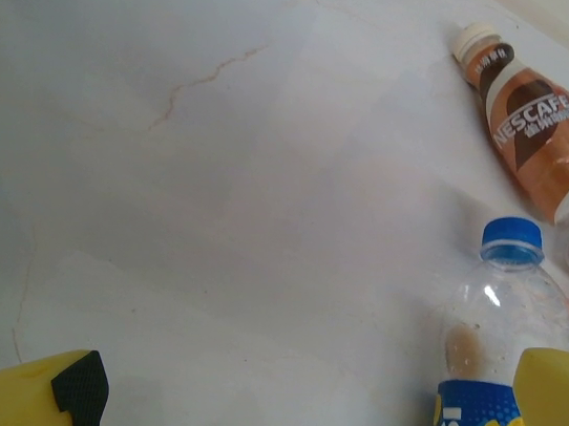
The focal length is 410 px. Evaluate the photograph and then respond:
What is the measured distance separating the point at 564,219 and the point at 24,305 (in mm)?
292

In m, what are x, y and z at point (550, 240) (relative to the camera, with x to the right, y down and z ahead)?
(0.187, 0.020, 0.280)

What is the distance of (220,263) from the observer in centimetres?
19.7

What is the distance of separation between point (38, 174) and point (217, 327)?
0.10m

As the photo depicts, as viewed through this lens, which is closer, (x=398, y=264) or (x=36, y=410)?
(x=36, y=410)

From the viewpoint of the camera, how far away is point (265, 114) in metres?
0.24

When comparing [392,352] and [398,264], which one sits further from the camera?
[398,264]

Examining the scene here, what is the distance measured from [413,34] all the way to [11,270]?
31.1 centimetres

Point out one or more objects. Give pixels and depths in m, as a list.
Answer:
- blue-capped bottle (503,323): 0.202 m

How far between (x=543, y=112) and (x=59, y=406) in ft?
0.96

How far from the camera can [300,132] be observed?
246 mm

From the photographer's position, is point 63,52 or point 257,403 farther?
point 63,52

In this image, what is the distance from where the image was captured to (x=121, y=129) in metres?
0.21

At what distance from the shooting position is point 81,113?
0.20 metres

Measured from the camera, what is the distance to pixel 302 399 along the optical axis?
0.18 m

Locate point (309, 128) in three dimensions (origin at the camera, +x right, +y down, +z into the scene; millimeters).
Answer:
(15, -51, 249)

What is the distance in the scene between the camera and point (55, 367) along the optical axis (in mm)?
83

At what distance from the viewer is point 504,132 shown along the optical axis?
0.28 m
